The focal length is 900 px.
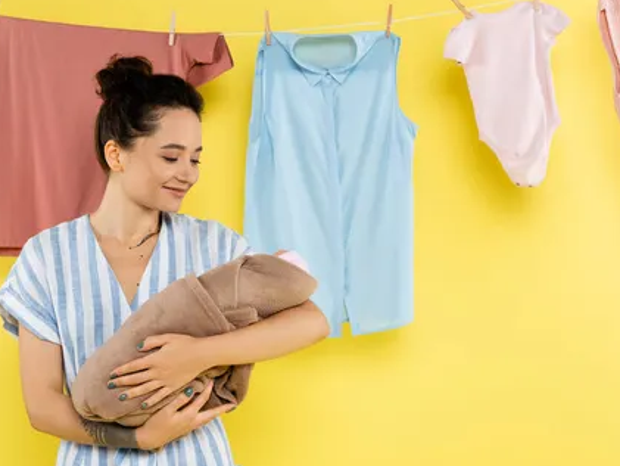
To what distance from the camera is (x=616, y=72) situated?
7.05 ft

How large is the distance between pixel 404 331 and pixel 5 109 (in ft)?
3.76

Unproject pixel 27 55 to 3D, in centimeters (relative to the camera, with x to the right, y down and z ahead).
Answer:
(-67, -42, 210)

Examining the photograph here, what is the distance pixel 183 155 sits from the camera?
151 cm

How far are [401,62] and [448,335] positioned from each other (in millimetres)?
736

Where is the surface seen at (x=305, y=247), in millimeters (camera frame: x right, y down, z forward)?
(-11, 34, 2206)

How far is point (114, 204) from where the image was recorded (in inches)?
60.0

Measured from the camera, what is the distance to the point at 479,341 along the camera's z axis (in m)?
2.40

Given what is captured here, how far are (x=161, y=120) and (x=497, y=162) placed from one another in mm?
1193

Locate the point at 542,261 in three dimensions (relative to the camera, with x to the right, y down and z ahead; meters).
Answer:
(0.61, 0.08, 2.41)

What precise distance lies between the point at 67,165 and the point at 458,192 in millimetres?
1016

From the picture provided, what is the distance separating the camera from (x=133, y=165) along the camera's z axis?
150 cm

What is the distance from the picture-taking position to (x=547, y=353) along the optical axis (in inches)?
94.5

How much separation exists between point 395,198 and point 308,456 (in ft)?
2.29

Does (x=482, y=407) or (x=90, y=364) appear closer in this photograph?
(x=90, y=364)

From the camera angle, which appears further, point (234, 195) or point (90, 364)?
point (234, 195)

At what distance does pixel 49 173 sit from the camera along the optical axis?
2.10 metres

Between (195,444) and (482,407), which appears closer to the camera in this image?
(195,444)

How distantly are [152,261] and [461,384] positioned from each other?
1170 mm

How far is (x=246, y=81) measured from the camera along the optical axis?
2.39 metres

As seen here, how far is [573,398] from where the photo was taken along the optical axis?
7.85 ft
